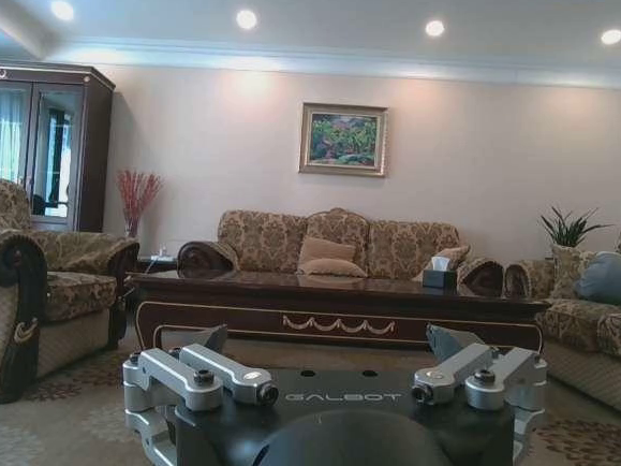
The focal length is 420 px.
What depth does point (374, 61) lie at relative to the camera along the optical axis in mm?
3974

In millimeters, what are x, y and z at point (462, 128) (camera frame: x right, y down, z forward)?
(1424, -979, 3938)

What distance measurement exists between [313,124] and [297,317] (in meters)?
2.602

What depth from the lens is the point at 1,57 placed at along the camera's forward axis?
13.144ft

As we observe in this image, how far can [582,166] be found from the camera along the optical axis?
3907 mm

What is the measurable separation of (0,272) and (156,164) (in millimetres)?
2583

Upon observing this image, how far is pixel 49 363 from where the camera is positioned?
1.847m

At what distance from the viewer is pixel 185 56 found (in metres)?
3.991

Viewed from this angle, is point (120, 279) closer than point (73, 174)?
Yes

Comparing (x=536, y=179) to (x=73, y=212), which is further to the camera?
(x=536, y=179)

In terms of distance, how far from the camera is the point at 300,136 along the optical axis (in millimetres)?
3951

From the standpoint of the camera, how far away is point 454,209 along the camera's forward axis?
3900 millimetres

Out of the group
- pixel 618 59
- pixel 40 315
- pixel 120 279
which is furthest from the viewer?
pixel 618 59

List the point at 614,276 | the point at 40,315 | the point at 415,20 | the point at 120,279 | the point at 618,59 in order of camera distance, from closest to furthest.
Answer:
the point at 40,315, the point at 614,276, the point at 120,279, the point at 415,20, the point at 618,59

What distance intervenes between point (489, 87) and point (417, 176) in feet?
3.586

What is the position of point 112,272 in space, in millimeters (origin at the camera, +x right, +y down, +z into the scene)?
(-1124, 222, 2362)

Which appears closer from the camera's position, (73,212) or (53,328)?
(53,328)

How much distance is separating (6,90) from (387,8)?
10.720ft

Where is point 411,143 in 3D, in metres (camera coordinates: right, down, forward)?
(0.940, -0.836, 3.937)

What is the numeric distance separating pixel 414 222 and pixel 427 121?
3.339 ft

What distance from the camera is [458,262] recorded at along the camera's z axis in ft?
10.007

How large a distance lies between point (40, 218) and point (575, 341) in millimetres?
3942

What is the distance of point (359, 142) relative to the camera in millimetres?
3933
